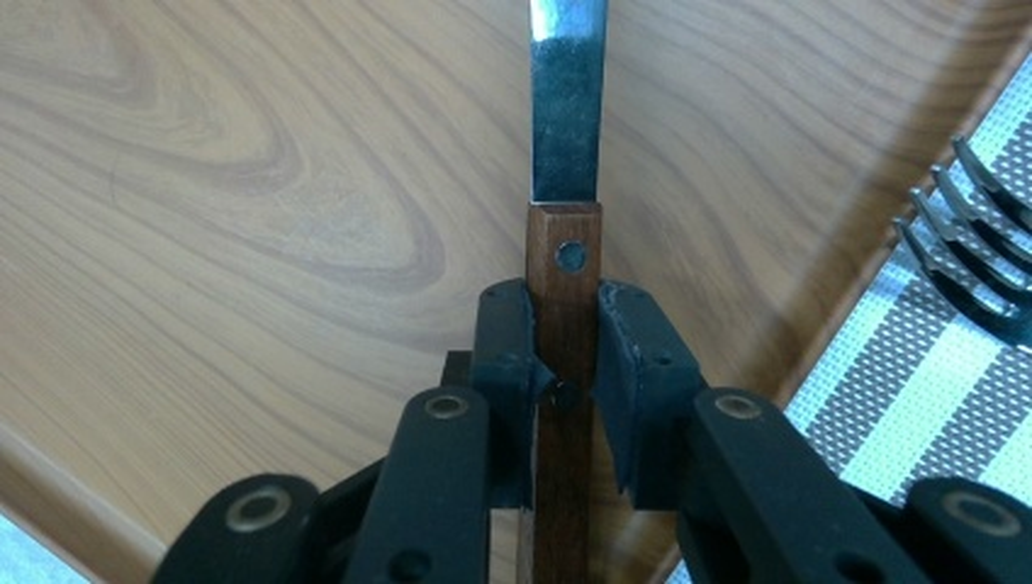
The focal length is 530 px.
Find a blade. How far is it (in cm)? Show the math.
Position in the image: (575, 79)
Edge pixels: (534, 100), (599, 100)
Apparent size = 599 - 534 = 65 px
True size ≈ 1.0 cm
Distance = focal length * true size / apparent size = 530 * 1.0 / 65 = 8.2 cm
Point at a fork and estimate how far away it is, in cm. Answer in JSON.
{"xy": [969, 229], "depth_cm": 10.8}
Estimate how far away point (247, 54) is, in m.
0.134
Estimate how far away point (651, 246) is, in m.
0.119
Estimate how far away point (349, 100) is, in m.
0.130
